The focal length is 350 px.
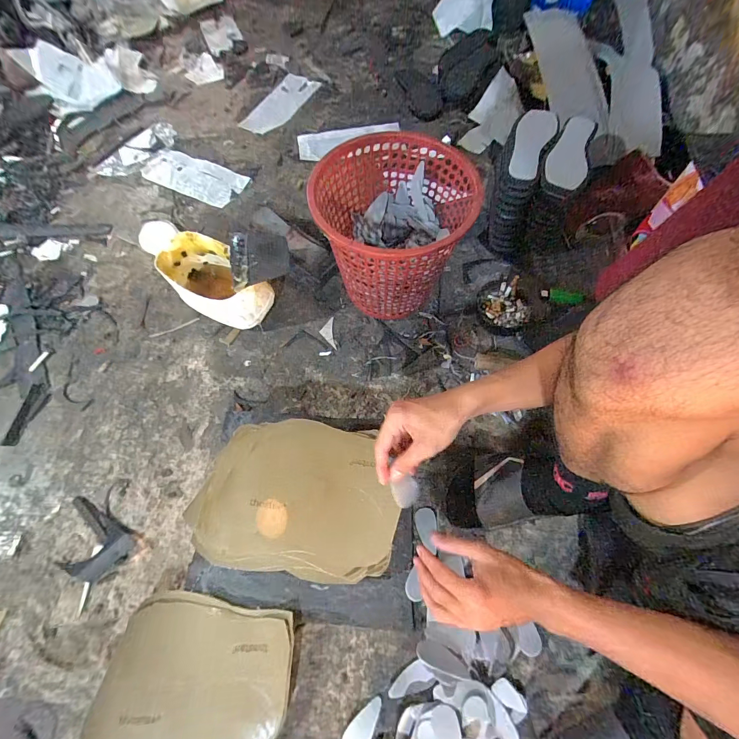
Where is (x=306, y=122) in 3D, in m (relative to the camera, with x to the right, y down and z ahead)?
(-0.181, -0.706, 0.999)

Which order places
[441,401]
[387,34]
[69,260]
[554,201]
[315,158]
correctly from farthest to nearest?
1. [387,34]
2. [315,158]
3. [69,260]
4. [554,201]
5. [441,401]

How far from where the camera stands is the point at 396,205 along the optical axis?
0.665 metres

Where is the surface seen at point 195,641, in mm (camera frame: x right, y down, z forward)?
(-247, 388, 497)

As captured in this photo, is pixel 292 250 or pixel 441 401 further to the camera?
pixel 292 250

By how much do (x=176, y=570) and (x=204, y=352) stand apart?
387 mm

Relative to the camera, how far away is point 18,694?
1.594ft

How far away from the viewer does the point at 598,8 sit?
1.044 meters

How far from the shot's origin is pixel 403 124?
100.7cm

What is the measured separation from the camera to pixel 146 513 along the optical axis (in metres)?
0.595

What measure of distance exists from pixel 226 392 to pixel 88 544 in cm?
32.3

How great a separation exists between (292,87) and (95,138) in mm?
604

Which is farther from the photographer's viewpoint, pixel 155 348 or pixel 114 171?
pixel 114 171

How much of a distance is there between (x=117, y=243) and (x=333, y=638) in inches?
37.65

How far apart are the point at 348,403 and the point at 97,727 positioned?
1.783 feet

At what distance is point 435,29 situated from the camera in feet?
3.515

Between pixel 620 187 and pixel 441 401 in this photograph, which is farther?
pixel 620 187

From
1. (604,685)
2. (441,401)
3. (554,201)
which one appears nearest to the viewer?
(441,401)

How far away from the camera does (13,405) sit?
0.674 meters

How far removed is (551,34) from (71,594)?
66.58 inches

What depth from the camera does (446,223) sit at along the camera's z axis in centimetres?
63.2

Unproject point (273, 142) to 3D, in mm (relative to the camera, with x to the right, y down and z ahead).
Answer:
(-271, -641, 989)

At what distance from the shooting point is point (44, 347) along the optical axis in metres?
0.729
